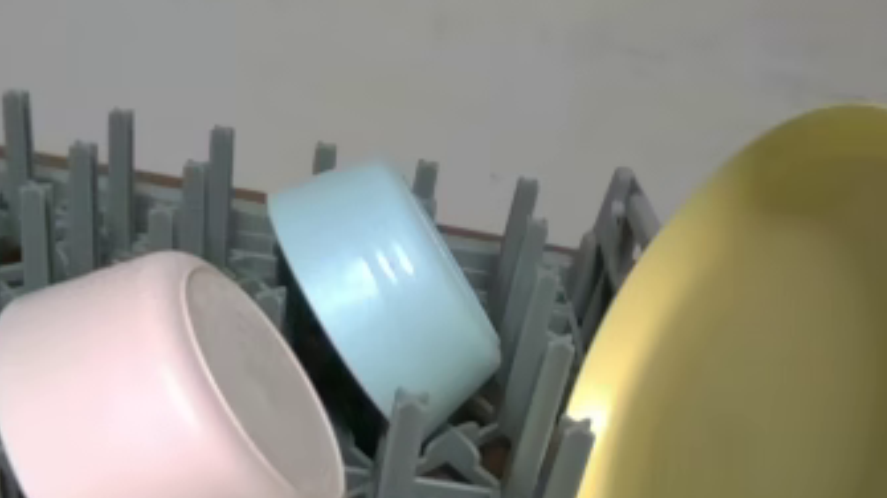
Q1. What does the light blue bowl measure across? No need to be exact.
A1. Around 2 inches.

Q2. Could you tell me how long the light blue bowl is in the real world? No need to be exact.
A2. Around 4 inches.

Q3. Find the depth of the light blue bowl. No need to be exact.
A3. Around 12 inches.

